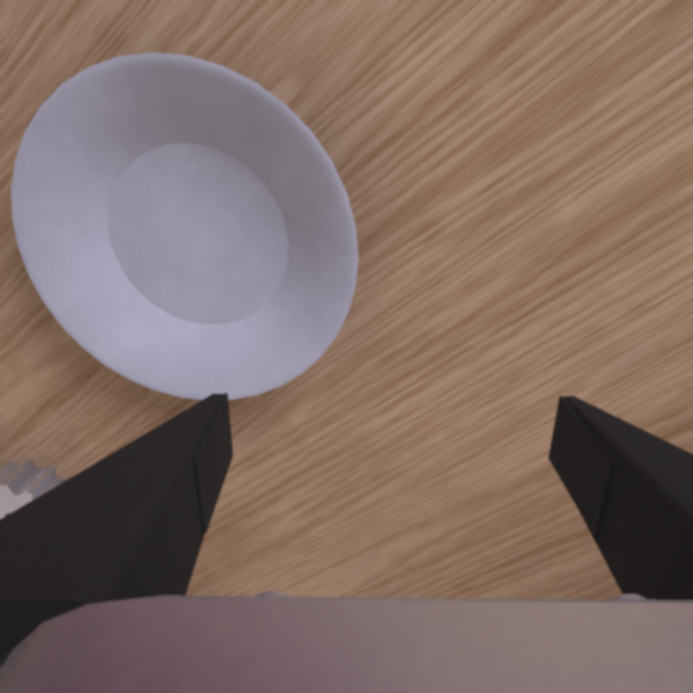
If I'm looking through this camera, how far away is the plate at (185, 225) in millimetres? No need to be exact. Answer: about 240 millimeters
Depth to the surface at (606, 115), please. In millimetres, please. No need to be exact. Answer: about 206 millimeters
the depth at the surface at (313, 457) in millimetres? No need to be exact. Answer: about 298 millimeters
